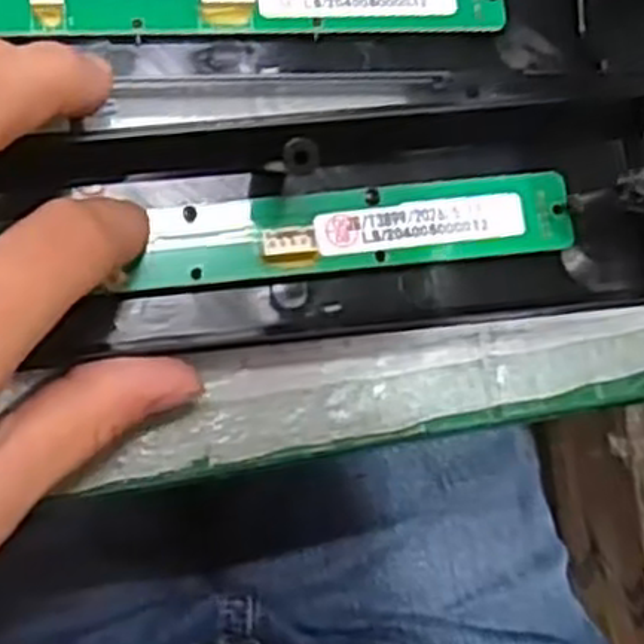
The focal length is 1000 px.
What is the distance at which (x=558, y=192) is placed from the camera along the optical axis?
0.249m

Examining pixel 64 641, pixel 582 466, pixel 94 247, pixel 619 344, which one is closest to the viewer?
pixel 94 247

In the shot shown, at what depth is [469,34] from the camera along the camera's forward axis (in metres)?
0.254

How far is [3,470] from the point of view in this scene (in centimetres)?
19.6

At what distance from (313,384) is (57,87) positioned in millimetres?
99

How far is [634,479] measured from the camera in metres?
0.882

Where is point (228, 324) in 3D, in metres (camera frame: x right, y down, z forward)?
(-0.022, 0.001, 0.236)

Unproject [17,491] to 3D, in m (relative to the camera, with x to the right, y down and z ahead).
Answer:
(-0.062, 0.034, 0.200)

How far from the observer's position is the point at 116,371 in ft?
0.709

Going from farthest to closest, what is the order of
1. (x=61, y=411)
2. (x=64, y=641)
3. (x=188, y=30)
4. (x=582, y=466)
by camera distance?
1. (x=582, y=466)
2. (x=64, y=641)
3. (x=188, y=30)
4. (x=61, y=411)

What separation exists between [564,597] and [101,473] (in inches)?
11.94

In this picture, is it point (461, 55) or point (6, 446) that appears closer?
point (6, 446)

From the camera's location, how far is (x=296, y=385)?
0.246m

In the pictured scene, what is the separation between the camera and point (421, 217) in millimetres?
242

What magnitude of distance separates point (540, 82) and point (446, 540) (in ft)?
0.761

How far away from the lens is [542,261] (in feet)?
0.825

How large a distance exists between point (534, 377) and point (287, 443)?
65 mm

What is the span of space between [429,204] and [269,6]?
6.2 centimetres

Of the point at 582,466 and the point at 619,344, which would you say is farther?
the point at 582,466

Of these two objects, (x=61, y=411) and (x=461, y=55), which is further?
(x=461, y=55)

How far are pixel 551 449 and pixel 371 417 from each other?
0.880m

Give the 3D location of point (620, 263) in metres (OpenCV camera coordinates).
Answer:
(0.071, -0.015, 0.253)

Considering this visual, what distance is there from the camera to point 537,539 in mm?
462
